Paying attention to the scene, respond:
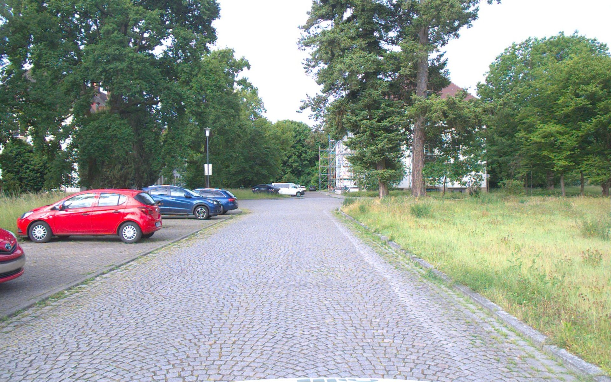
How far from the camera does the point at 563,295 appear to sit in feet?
19.0

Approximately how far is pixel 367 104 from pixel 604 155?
64.2 ft

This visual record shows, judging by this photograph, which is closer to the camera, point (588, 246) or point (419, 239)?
point (588, 246)

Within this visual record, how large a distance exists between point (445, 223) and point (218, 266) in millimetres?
9813

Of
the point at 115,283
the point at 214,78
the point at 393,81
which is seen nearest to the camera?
the point at 115,283

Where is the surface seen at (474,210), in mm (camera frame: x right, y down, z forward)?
(6889, 914, 21625)

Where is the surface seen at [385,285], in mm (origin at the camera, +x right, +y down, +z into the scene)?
(1113, 1389, 7649)

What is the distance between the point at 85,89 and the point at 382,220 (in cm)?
3828

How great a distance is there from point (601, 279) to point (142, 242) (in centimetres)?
1170

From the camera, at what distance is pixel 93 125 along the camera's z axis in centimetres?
4131

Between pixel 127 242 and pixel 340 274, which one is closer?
pixel 340 274

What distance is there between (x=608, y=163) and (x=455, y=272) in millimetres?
37787

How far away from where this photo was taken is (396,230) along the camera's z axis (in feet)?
48.7

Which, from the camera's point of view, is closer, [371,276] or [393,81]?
[371,276]

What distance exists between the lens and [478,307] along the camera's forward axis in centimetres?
645

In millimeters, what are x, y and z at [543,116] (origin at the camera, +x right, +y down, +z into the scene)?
(19388, -5658, 42734)

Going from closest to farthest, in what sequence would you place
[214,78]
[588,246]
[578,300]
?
1. [578,300]
2. [588,246]
3. [214,78]

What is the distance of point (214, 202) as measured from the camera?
25.2 meters

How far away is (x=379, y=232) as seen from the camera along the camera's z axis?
15893 mm

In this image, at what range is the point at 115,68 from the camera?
4002cm

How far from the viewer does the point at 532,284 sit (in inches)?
258

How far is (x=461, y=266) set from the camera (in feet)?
27.4

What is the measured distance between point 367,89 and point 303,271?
92.8ft
